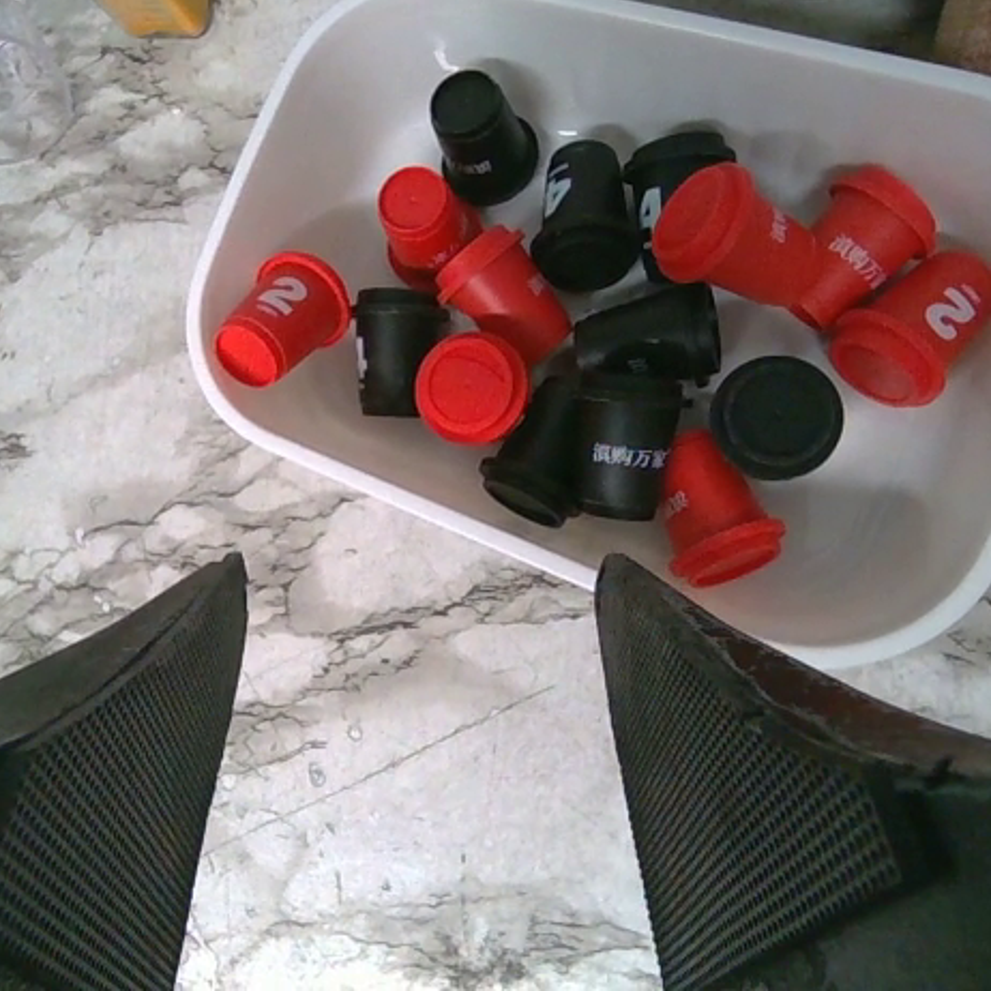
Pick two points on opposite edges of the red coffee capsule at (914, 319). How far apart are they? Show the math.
Actual span: about 4.8 cm
Opposite edges: (865, 395), (959, 252)
Span in pixels = sqrt((959 - 865)^2 + (395 - 252)^2) = 171 px
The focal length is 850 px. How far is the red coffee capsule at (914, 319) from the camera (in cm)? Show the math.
Depth = focal length * actual span / span in pixels = 850 * 4.8 / 171 = 23.9 cm
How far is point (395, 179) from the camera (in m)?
0.281
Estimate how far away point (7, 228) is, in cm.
38.3
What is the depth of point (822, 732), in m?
0.074
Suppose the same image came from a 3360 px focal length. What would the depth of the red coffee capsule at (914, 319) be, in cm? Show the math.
Depth = focal length * actual span / span in pixels = 3360 * 4.8 / 171 = 94.3 cm
